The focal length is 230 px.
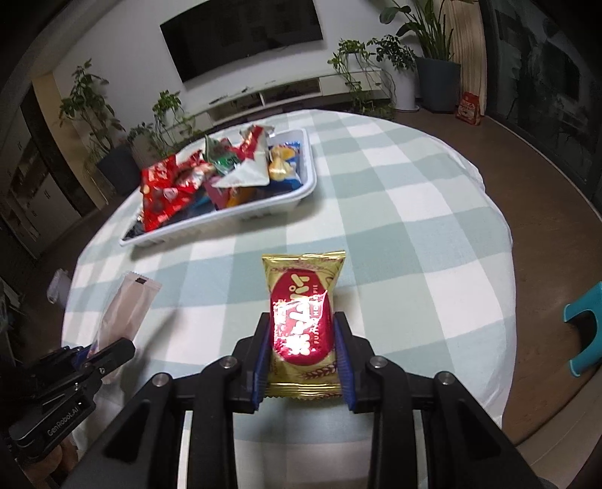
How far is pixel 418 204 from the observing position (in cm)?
20.2

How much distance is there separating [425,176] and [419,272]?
0.439ft

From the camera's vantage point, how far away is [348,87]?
1.58 m

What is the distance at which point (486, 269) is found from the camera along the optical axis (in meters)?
0.14

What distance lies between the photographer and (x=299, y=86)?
172.8 cm

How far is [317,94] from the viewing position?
1.67 meters

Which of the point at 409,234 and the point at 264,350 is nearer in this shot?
the point at 264,350

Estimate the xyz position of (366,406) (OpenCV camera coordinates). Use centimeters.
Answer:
(2.1, 4.8, 6.2)

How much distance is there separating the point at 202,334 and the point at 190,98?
264.7 cm

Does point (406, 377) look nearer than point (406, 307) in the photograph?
Yes

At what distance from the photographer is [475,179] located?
255mm

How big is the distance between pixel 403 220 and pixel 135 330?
256 mm

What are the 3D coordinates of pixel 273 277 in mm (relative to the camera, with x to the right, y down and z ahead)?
(-15, 9, 125)

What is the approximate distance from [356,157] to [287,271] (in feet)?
0.76

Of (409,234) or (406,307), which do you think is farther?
(409,234)

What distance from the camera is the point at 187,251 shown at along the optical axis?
24.4 cm

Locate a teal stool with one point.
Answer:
(589, 302)

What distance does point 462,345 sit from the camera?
0.387 feet
